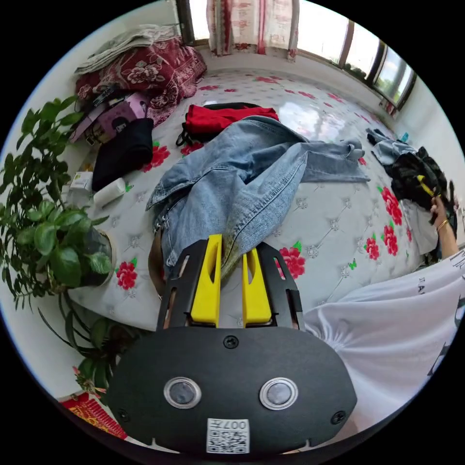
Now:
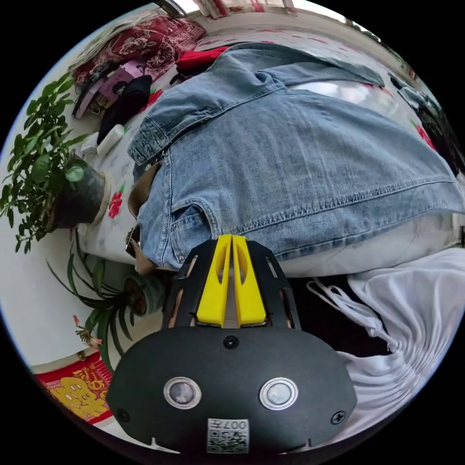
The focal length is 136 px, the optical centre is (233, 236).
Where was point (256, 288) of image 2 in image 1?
moved
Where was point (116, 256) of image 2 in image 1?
[132, 323]
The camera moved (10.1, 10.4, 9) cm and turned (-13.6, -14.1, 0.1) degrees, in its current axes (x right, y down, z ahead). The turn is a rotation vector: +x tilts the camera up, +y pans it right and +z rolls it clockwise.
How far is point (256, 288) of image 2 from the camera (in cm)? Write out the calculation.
Same point in image 1: it moved, so can't triangulate
Depth ≈ 7.6 cm
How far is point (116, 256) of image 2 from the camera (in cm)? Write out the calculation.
Same point in image 1: (132, 323)
Lens distortion: too large to triangulate
Depth ≈ 26.1 cm
